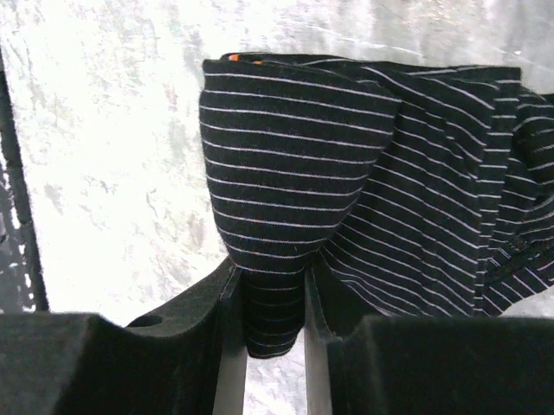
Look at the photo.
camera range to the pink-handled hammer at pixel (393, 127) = no pink-handled hammer in this image
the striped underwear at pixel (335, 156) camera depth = 4.2 in
